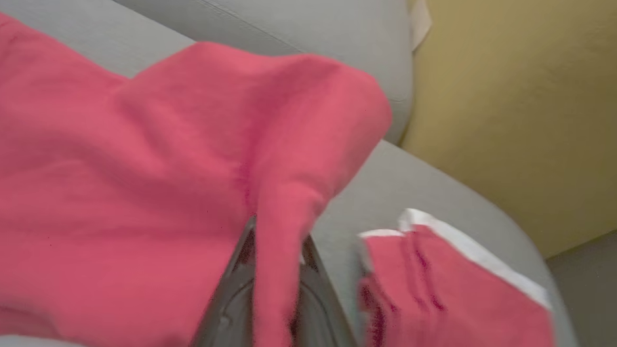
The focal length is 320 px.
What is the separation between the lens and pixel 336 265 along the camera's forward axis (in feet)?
0.68

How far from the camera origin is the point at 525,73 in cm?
41.4

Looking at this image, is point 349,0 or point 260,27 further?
point 349,0

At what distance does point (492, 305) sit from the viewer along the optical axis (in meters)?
0.21

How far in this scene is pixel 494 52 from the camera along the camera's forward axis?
0.47 m

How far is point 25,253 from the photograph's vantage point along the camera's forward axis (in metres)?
0.10

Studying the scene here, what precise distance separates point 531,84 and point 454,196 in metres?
0.17

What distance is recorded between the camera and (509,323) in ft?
0.70

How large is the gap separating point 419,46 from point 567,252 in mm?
476

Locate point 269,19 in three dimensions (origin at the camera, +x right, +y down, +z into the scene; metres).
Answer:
(-0.056, -0.219, 0.473)

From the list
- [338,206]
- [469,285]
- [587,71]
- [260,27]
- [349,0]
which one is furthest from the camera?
[349,0]

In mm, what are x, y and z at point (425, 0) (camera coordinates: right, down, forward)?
(288, -430, 868)

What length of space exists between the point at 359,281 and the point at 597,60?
366mm

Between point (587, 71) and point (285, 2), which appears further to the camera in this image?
point (285, 2)

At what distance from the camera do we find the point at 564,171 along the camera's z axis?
0.45m

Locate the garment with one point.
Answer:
[47,185]

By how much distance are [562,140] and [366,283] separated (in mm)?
372

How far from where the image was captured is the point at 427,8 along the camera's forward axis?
2.683 feet
